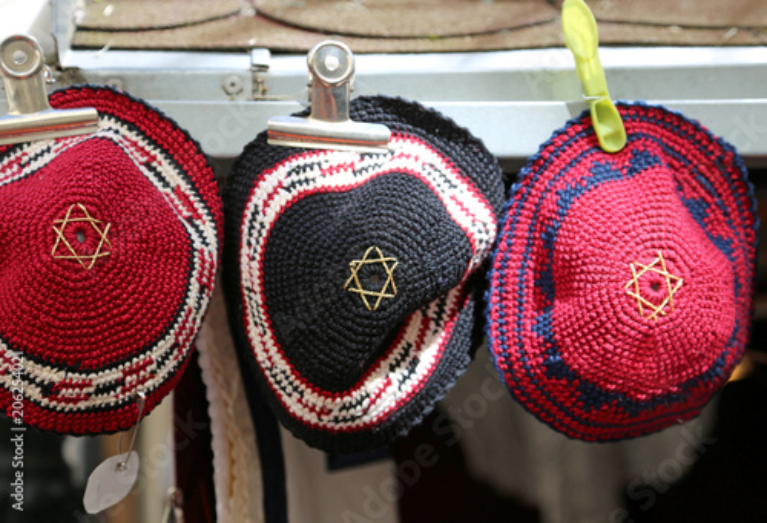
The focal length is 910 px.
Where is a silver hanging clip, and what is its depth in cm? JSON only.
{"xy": [329, 108], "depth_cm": 39.5}
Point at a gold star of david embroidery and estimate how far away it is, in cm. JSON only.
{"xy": [666, 281], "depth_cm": 40.8}
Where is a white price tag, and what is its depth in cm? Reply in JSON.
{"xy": [111, 482], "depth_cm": 44.8}
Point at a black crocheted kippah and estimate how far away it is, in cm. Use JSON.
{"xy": [359, 272], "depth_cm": 39.0}
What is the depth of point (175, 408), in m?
0.49
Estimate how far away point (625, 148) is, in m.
0.43
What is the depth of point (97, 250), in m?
0.38
